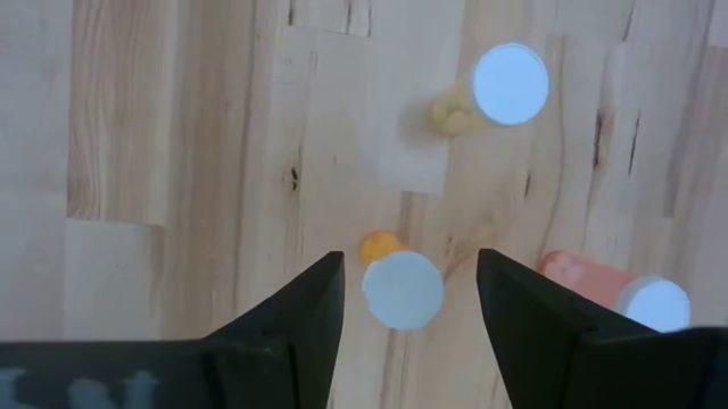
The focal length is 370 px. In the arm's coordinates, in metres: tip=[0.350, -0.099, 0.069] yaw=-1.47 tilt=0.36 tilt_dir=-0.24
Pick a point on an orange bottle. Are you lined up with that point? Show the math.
Orange bottle: at (399, 289)
Spot straight below the gripper: (392, 260)
Gap right in the picture ≈ 0.003 m
Gap up in the picture ≈ -0.010 m
Picture right, in the arm's axes = (cos(yaw), sin(yaw)) = (cos(-1.47), sin(-1.47)) = (0.101, -0.995)
Picture up, in the arm's axes = (-sin(yaw), cos(yaw)) = (0.995, 0.101)
Move = gap right × picture right + gap up × picture up = 0.003 × (0.101, -0.995) + (-0.010) × (0.995, 0.101) = (-0.010, -0.004) m
Target = tip + move = (0.350, -0.099) + (-0.010, -0.004) = (0.340, -0.103) m
Length of the move = √((-0.010)² + (-0.004)²) = 0.011 m
Lined up (within 0.02 m)? 0.011 < 0.02, so yes
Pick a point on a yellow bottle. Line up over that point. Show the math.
Yellow bottle: at (509, 84)
Spot straight below the gripper: (392, 260)
Gap right in the picture ≈ 0.038 m
Gap up in the picture ≈ 0.058 m
Picture right, in the arm's axes = (cos(yaw), sin(yaw)) = (cos(-1.47), sin(-1.47)) = (0.101, -0.995)
Picture up, in the arm's axes = (-sin(yaw), cos(yaw)) = (0.995, 0.101)
Move = gap right × picture right + gap up × picture up = 0.038 × (0.101, -0.995) + 0.058 × (0.995, 0.101) = (0.062, -0.032) m
Target = tip + move = (0.350, -0.099) + (0.062, -0.032) = (0.412, -0.131) m
Length of the move = √(0.062² + (-0.032)²) = 0.070 m
Already lined up (within 0.02 m)? 0.070 ≥ 0.02, so no
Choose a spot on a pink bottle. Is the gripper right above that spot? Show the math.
Pink bottle: at (651, 302)
Spot straight below the gripper: (392, 260)
Gap right in the picture ≈ 0.101 m
Gap up in the picture ≈ -0.018 m
Picture right, in the arm's axes = (cos(yaw), sin(yaw)) = (cos(-1.47), sin(-1.47)) = (0.101, -0.995)
Picture up, in the arm's axes = (-sin(yaw), cos(yaw)) = (0.995, 0.101)
Move = gap right × picture right + gap up × picture up = 0.101 × (0.101, -0.995) + (-0.018) × (0.995, 0.101) = (-0.008, -0.102) m
Target = tip + move = (0.350, -0.099) + (-0.008, -0.102) = (0.342, -0.201) m
Length of the move = √((-0.008)² + (-0.102)²) = 0.102 m
Lined up (within 0.02 m)? 0.102 ≥ 0.02, so no
